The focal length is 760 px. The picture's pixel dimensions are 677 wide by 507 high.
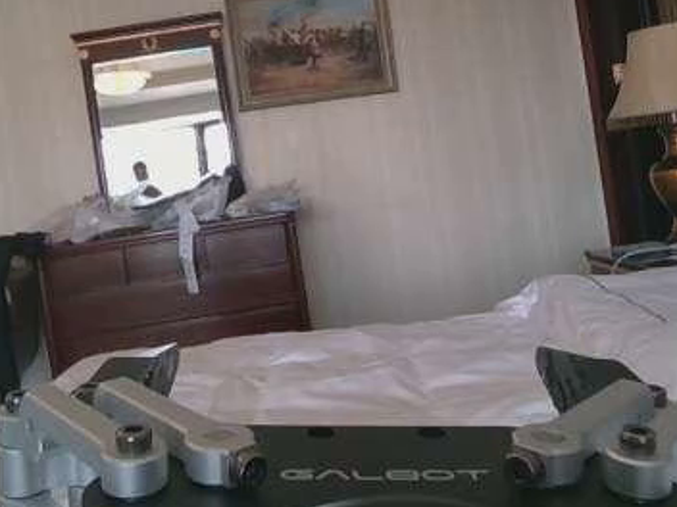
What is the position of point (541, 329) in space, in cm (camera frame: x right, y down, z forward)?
(43.5, 16.1, 164.4)

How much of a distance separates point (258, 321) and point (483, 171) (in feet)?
4.586

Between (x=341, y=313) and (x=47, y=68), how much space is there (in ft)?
6.377

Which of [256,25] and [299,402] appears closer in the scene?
[299,402]

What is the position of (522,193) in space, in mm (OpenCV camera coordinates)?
(939, -313, 3864)

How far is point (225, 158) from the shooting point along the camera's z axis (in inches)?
147.10

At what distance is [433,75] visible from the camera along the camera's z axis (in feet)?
12.463

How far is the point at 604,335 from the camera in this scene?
1.287 metres

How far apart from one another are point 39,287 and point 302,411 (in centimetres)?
254.0

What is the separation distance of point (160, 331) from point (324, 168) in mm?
1152

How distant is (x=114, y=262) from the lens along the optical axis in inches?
131.04

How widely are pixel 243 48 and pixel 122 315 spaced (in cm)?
144.4

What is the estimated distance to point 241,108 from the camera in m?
3.754

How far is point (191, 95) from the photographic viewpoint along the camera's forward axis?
12.154 feet

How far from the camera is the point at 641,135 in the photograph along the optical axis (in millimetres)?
3695

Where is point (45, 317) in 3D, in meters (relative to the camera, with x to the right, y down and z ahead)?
(-1.307, 0.286, 3.359)

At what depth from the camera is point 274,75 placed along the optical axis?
12.288 ft

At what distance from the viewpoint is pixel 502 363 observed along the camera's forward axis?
1349mm

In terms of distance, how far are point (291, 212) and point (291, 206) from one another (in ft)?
0.086

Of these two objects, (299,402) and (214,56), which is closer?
(299,402)
